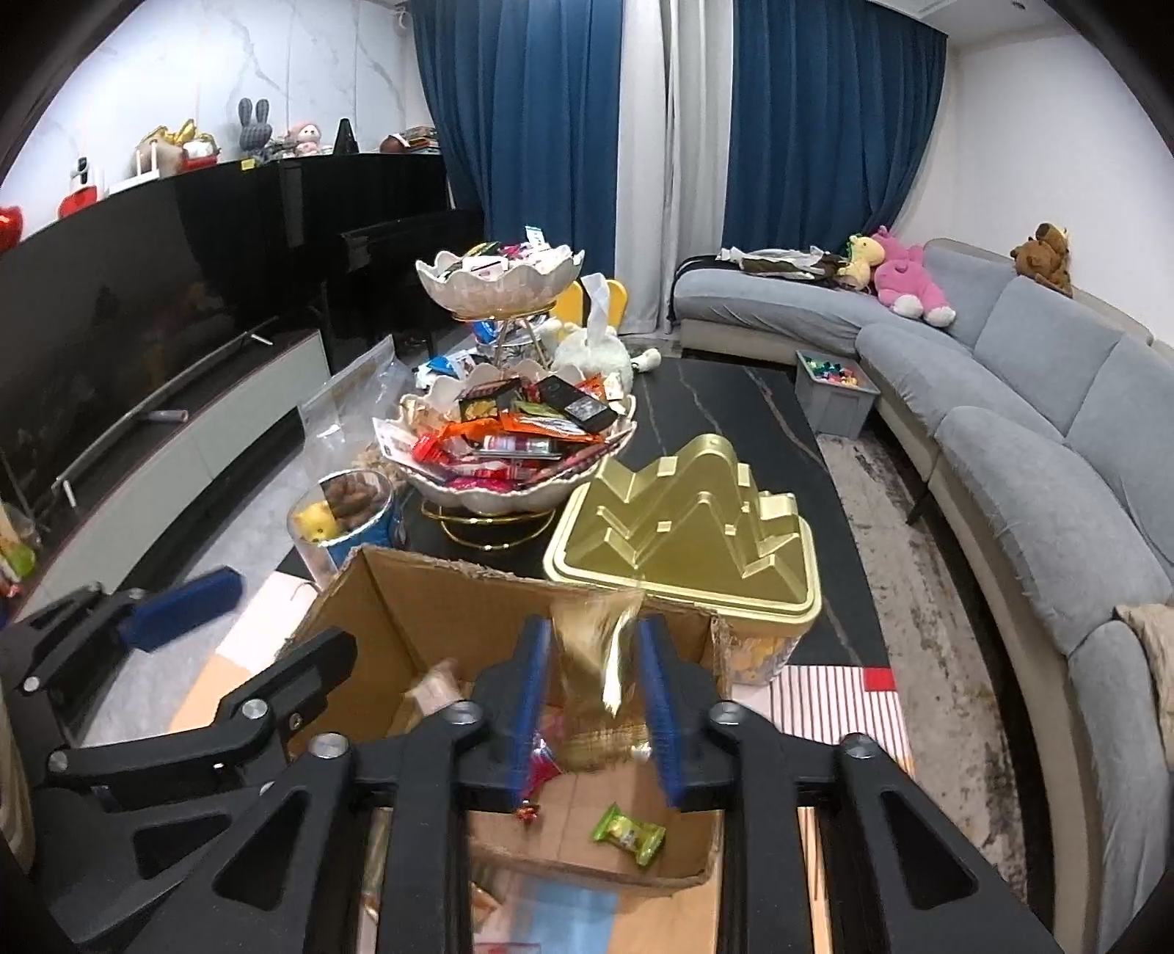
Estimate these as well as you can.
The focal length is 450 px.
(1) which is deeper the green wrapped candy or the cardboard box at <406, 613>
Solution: cardboard box
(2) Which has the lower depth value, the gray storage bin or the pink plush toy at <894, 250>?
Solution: gray storage bin
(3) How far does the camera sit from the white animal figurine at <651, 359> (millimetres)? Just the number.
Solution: 836
